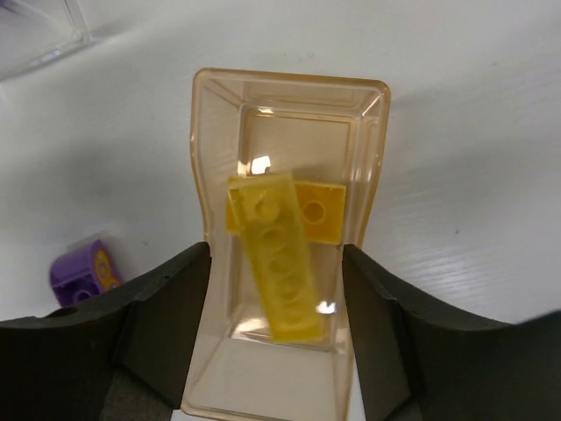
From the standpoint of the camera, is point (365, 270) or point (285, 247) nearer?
point (365, 270)

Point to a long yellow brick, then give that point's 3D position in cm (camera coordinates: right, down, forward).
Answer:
(276, 254), at (-0.6, 2.3, 17.1)

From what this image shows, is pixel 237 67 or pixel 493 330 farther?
pixel 237 67

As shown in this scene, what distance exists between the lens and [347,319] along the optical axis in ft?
0.705

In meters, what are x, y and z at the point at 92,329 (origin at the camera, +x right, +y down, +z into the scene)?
(-0.037, 0.023, 0.064)

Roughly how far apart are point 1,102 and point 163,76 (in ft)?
0.364

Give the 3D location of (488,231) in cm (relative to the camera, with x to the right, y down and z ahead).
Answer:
(11.6, 1.4, 19.8)

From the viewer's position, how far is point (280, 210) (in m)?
0.166

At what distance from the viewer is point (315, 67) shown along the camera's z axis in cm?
19.5

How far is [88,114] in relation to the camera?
214 millimetres

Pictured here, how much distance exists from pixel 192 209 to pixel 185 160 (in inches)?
1.21

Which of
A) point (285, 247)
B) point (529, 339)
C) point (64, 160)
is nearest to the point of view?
point (529, 339)

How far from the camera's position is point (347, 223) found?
0.674ft

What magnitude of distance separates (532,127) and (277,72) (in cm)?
14.5

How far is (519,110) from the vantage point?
0.612ft

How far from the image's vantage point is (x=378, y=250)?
0.206 metres

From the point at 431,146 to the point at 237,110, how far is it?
0.114m

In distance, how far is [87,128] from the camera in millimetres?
215

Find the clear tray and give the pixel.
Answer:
[39, 35]
